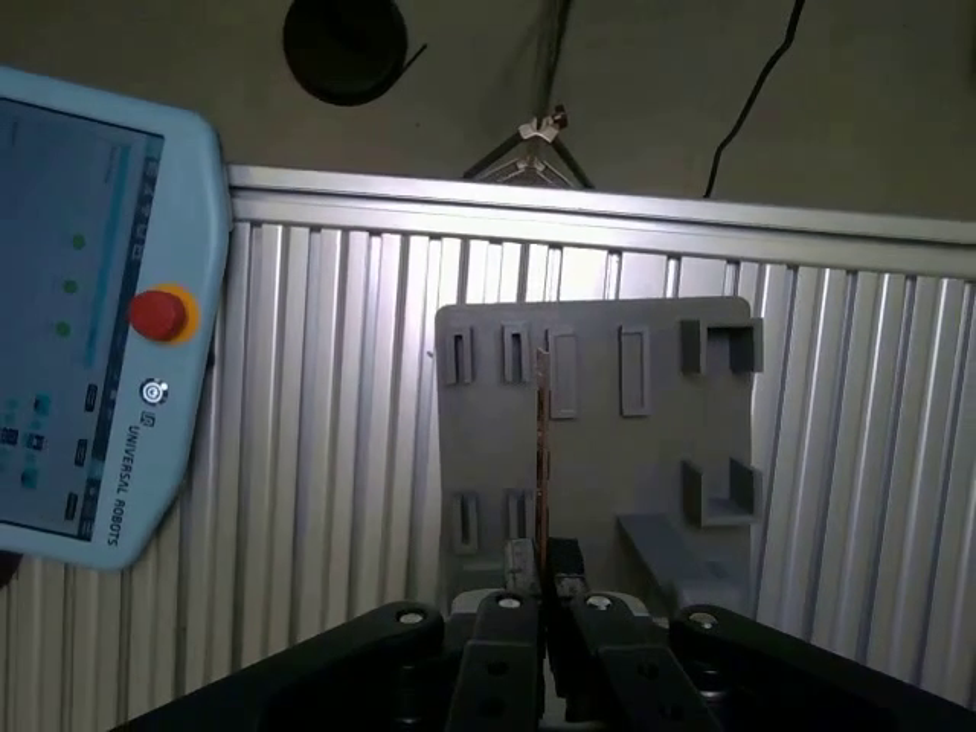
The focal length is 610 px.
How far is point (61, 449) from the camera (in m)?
0.380
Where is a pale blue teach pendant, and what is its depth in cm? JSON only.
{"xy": [77, 305], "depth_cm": 37.1}
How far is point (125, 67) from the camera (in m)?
1.219
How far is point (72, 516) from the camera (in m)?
0.383
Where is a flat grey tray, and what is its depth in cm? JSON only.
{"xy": [641, 459], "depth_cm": 39.9}
